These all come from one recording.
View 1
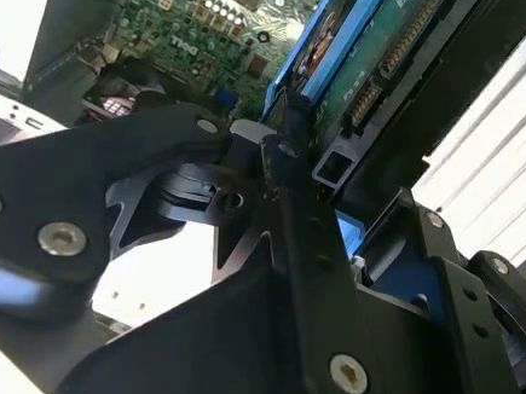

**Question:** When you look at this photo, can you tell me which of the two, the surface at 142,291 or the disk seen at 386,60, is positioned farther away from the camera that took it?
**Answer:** surface at 142,291

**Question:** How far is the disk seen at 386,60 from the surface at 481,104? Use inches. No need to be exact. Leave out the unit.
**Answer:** 16

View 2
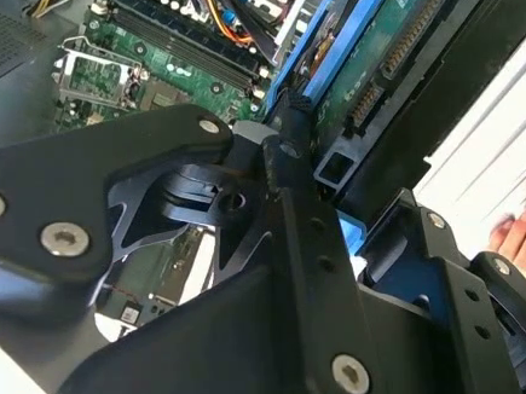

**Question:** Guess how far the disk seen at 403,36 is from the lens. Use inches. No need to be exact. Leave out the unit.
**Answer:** 4

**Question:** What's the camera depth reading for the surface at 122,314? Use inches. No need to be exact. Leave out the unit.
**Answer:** 16

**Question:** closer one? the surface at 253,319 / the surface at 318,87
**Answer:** surface at 253,319

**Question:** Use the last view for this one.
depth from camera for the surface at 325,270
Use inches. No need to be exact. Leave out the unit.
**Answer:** 3

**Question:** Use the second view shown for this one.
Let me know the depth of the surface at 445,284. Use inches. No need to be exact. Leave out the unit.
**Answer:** 4

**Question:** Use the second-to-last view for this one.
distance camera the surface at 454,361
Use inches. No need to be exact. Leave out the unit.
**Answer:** 3

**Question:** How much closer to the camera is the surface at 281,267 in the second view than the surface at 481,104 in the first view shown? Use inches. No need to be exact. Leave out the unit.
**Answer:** 15

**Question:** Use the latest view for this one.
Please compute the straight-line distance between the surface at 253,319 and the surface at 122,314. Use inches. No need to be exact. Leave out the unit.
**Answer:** 14

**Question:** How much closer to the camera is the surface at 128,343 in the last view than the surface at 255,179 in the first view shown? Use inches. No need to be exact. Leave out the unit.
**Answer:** 2

